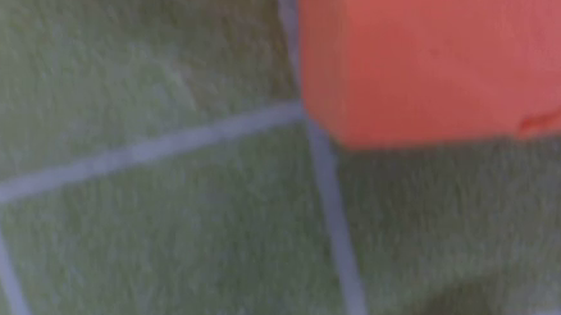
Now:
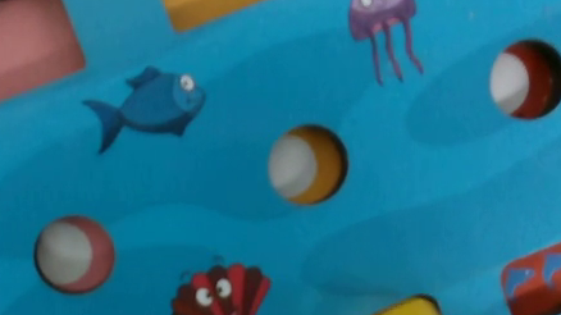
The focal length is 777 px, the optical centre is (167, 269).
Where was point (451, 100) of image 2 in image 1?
out of view
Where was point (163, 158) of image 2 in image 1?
out of view
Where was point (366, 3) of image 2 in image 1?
out of view
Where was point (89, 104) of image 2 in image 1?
out of view
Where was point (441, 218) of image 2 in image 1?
out of view
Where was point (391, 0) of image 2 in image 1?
out of view
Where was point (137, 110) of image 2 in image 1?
out of view
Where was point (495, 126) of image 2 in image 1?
out of view
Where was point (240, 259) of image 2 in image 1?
out of view
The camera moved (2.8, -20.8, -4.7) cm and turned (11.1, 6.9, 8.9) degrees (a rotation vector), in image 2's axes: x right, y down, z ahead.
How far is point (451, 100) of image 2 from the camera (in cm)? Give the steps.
Same point in image 1: out of view, so can't triangulate
Depth by eye ≈ 12.4 cm
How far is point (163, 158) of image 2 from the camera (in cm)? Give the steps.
Same point in image 1: out of view, so can't triangulate
Depth by eye ≈ 12.1 cm
